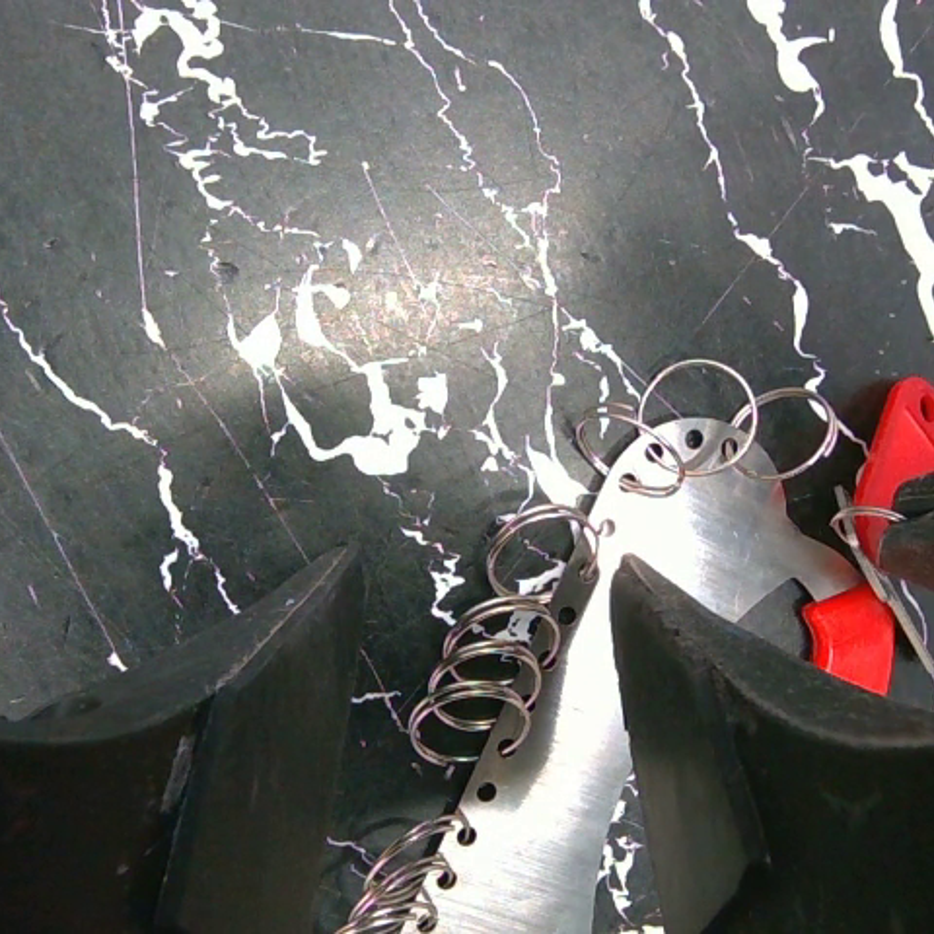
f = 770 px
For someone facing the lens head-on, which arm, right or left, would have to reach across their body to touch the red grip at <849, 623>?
Right.
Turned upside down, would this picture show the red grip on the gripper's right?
No.
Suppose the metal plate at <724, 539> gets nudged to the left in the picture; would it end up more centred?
Yes.
